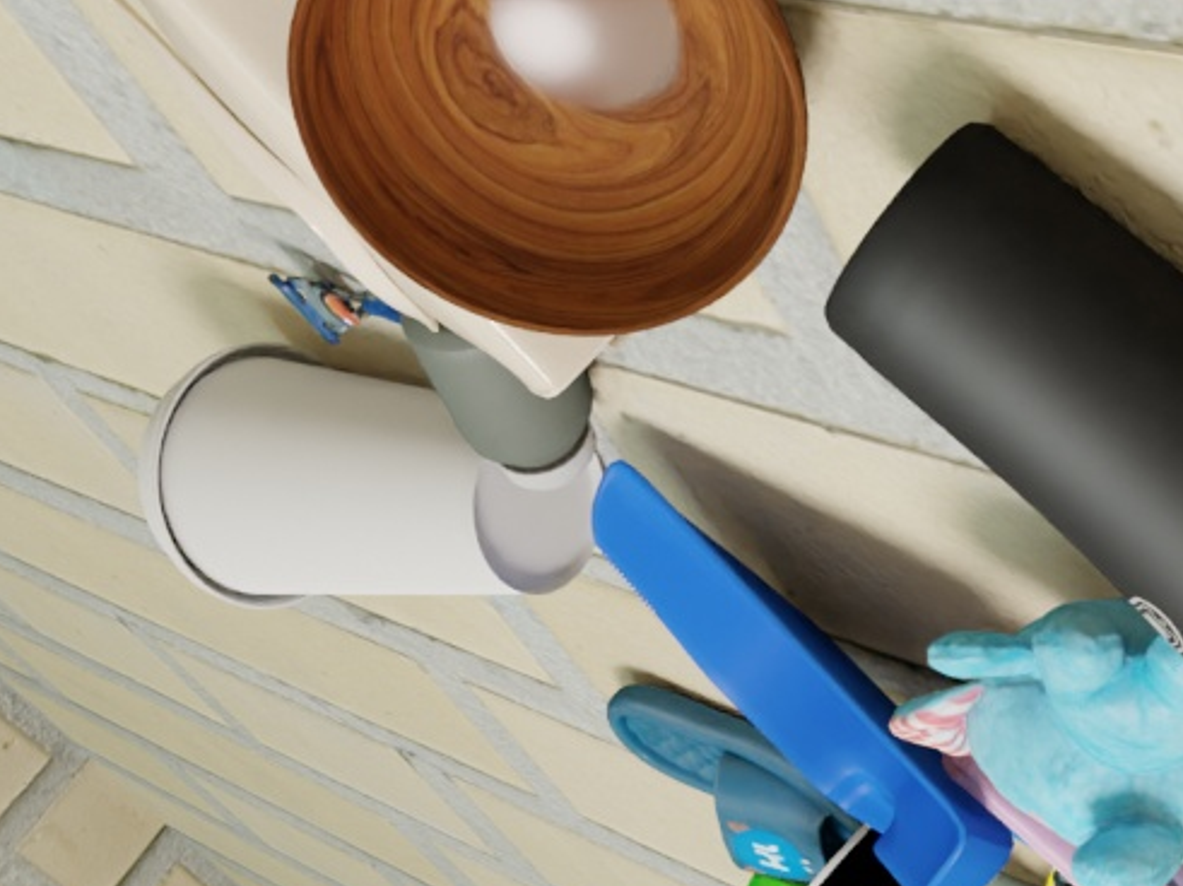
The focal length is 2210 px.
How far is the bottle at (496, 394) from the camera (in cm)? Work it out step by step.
Opposite edges: (405, 339), (592, 401)
True size parallel to the image plane ≈ 8.0 cm
Size in pixels = sqrt((592 - 405)^2 + (401 - 339)^2) = 197 px
Distance = focal length * true size / size in pixels = 2210 * 8.0 / 197 = 89.7 cm
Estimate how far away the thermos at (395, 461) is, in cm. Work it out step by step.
Opposite edges: (142, 473), (602, 473)
True size parallel to the image plane ≈ 21.8 cm
Size in pixels = 602 - 142 = 460 px
Distance = focal length * true size / size in pixels = 2210 * 21.8 / 460 = 104.7 cm
